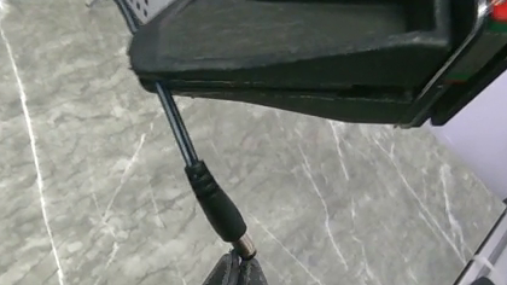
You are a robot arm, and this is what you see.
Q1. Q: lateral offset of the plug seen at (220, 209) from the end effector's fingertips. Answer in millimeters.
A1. 5 mm to the left or so.

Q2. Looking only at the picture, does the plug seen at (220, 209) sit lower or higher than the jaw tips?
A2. The plug seen at (220, 209) is higher in the picture.

